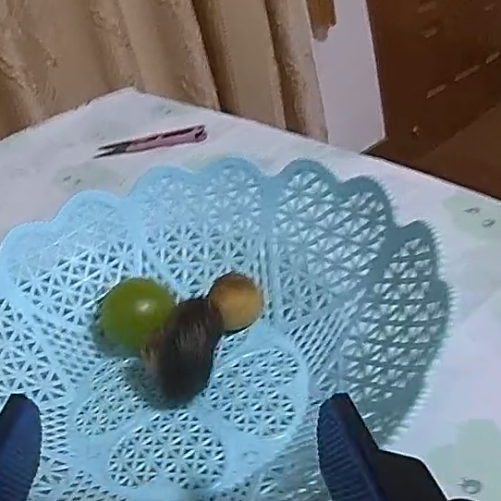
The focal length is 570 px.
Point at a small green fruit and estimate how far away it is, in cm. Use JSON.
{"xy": [135, 309], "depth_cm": 24.4}
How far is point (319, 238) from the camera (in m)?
0.252
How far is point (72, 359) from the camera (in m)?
0.267
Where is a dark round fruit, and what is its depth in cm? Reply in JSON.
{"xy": [185, 347], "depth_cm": 21.6}
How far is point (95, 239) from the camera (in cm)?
29.4
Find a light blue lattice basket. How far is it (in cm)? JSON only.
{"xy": [327, 249], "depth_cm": 24.8}
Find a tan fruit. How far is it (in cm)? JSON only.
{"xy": [238, 299], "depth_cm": 24.8}
